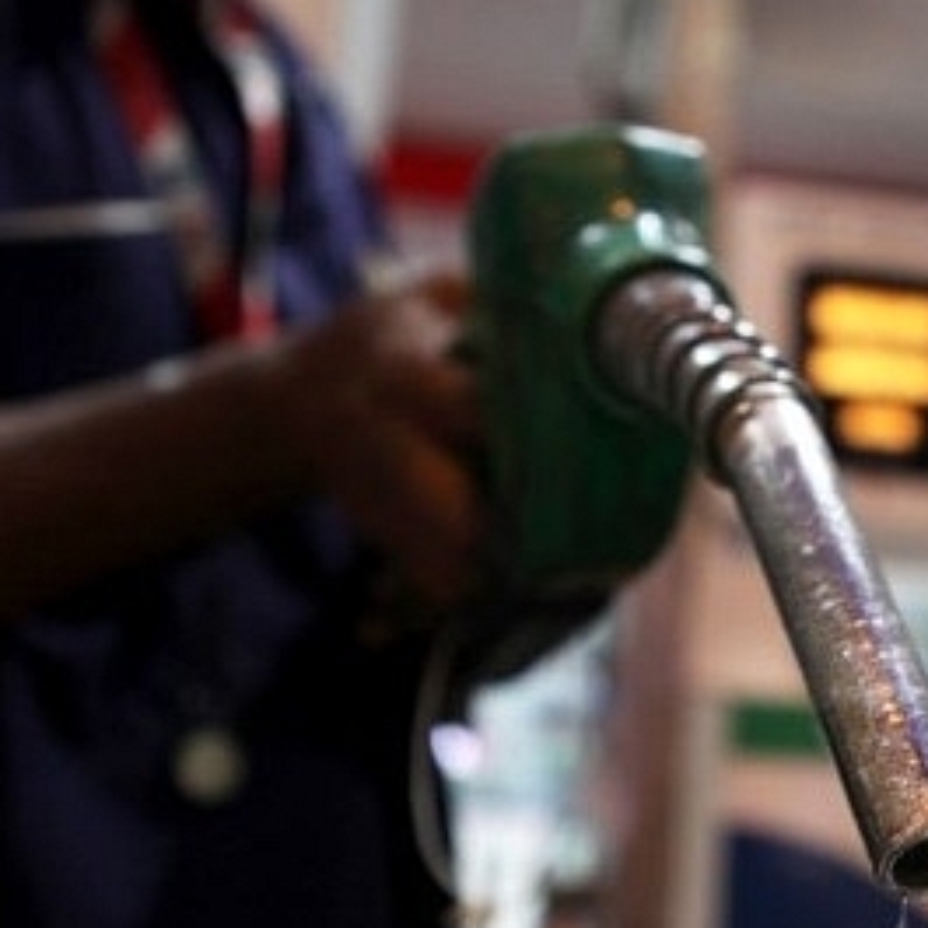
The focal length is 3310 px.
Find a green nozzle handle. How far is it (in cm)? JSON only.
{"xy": [544, 362], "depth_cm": 110.9}
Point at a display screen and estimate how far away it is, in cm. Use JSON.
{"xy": [887, 365], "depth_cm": 300.8}
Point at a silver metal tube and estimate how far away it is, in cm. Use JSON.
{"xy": [803, 569], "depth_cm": 82.1}
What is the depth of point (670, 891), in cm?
278.0
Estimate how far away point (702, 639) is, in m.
2.853
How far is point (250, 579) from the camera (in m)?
1.289
